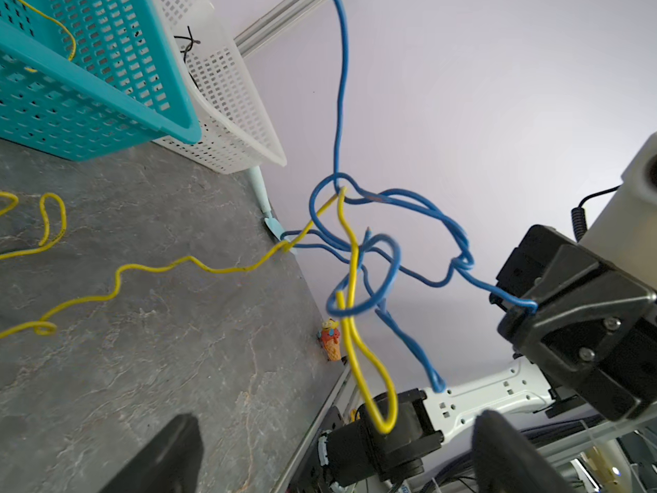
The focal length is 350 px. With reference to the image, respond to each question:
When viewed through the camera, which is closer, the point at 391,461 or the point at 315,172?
the point at 391,461

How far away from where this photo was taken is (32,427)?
20.2cm

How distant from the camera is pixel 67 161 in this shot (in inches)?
12.02

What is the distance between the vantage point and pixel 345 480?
0.45 metres

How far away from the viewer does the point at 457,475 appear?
2.339 feet

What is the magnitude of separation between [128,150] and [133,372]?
0.24 metres

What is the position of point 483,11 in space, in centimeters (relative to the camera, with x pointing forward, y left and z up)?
(72.5, -32.8, 46.6)

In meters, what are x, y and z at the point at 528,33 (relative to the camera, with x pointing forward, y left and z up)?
(0.707, -0.411, 0.411)

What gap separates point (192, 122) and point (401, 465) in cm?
40.6

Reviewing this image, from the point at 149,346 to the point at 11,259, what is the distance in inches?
4.51

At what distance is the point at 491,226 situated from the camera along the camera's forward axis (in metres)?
0.73

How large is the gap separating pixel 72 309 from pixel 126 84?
0.664ft

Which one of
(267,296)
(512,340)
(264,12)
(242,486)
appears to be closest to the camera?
(512,340)

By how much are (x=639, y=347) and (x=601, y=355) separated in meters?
0.02

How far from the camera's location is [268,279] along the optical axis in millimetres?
576

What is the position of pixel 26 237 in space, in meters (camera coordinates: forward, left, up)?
(0.244, 0.210, 0.006)

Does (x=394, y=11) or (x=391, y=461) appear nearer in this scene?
(x=391, y=461)

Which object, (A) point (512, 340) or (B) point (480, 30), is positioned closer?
(A) point (512, 340)

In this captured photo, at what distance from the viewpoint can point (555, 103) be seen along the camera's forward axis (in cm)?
69.8

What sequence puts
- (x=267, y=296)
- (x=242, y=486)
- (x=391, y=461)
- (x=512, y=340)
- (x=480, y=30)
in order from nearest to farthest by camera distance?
(x=512, y=340)
(x=242, y=486)
(x=391, y=461)
(x=267, y=296)
(x=480, y=30)

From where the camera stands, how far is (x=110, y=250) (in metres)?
0.31

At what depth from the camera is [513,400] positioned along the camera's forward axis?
47.2cm

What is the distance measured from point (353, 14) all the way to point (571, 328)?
2.636ft
